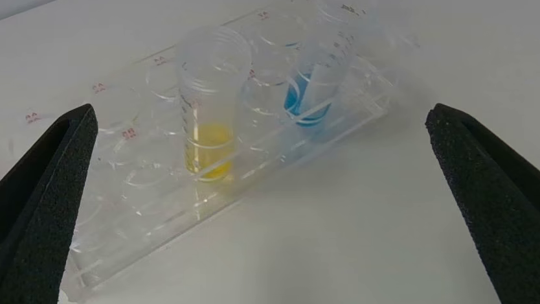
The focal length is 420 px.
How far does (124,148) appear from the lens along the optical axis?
0.916 ft

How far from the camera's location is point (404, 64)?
357 millimetres

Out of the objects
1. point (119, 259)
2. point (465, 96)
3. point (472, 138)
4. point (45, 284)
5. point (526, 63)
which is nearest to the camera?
point (45, 284)

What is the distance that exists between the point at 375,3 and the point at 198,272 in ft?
0.976

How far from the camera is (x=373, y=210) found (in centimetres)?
27.9

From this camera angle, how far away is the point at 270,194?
27.7 cm

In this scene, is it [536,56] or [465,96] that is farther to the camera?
[536,56]

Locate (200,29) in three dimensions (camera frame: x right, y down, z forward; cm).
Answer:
(-6.1, -10.7, 35.5)

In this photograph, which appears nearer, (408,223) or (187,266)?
(187,266)

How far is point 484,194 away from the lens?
98 mm

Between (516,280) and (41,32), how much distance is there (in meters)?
0.368

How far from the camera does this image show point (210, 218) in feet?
0.861

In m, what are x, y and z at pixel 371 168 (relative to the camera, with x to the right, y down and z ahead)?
(0.069, 0.011, 0.297)

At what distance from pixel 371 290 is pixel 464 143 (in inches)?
6.55

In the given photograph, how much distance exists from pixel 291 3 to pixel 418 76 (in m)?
0.131

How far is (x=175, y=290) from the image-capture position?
0.237 meters

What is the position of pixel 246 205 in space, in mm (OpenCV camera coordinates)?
(-16, 34, 271)

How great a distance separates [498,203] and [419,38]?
316 mm

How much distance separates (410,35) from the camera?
1.242 feet

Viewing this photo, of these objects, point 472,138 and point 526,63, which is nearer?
point 472,138

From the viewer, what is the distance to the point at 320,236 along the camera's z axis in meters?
0.265

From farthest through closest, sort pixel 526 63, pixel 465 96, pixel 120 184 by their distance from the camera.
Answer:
pixel 526 63, pixel 465 96, pixel 120 184

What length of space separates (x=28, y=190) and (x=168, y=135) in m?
0.209
